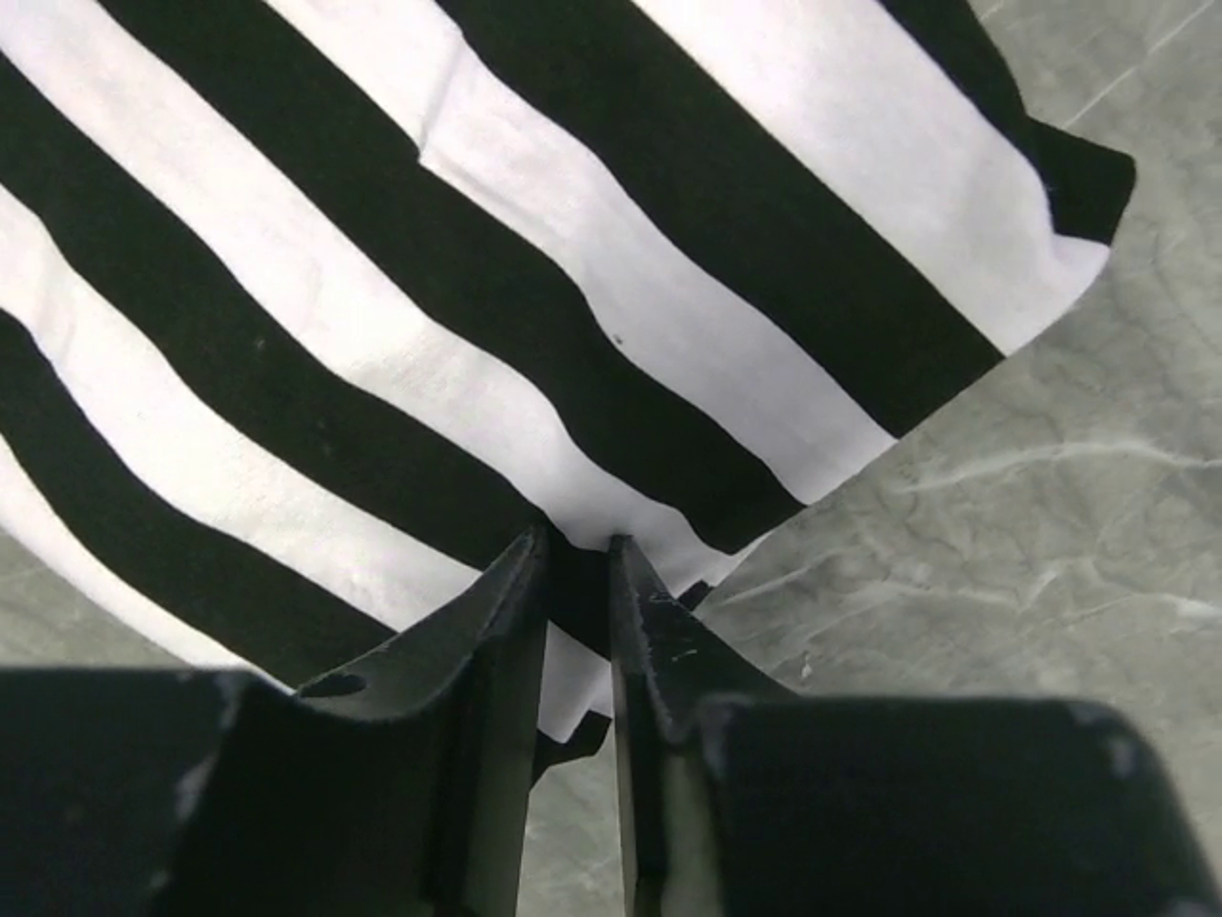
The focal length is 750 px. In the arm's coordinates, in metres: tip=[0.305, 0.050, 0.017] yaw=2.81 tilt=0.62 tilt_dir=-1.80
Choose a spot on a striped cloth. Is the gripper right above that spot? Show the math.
Striped cloth: pixel (379, 281)
Going straight down, the gripper lands at: (578, 552)
Error right in the image ≈ -0.036 m
Error up in the image ≈ 0.052 m
Image right, in the arm's axes = (cos(yaw), sin(yaw)) = (cos(2.81), sin(2.81)) = (-0.946, 0.326)
Image up, in the arm's axes = (-sin(yaw), cos(yaw)) = (-0.326, -0.946)
Move = error right * image right + error up * image up = -0.036 * (-0.946, 0.326) + 0.052 * (-0.326, -0.946) = (0.017, -0.061) m
Target = tip + move = (0.305, 0.050) + (0.017, -0.061) = (0.322, -0.011) m
Distance to move = sqrt(0.017^2 + (-0.061)^2) = 0.063 m
Lined up (within 0.02 m)? 0.063 >= 0.02, so no
